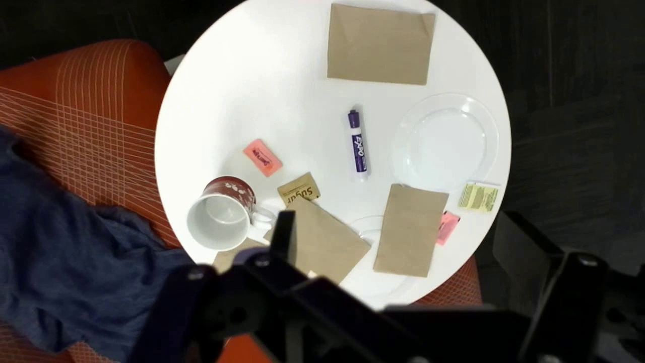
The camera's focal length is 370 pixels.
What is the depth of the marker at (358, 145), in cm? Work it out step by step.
True size: about 12.2 cm
Endpoints: (353, 110), (363, 180)
Size in the image = sqrt((363 - 353)^2 + (180 - 110)^2) = 71 px
Depth = focal length * true size / size in the image = 370 * 12.2 / 71 = 63.6 cm
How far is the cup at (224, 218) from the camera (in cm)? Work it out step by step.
True size: about 12.8 cm
Endpoints: (197, 242), (254, 193)
Size in the image = sqrt((254 - 197)^2 + (242 - 193)^2) = 75 px
Depth = focal length * true size / size in the image = 370 * 12.8 / 75 = 63.1 cm
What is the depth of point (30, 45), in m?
1.245
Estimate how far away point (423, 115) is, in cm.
61.7
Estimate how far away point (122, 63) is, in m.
0.836
